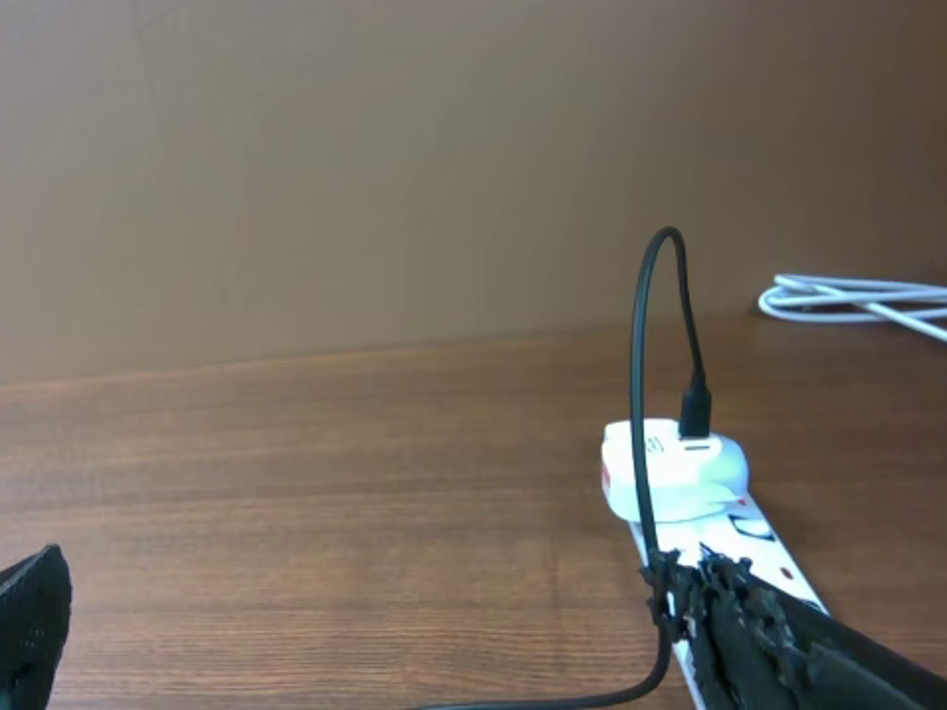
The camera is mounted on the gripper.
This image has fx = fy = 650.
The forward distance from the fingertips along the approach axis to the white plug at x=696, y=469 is 198 mm.
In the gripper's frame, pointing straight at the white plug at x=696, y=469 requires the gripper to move down.
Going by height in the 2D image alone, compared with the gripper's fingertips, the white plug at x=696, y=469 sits higher.
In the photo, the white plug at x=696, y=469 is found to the right of the gripper.
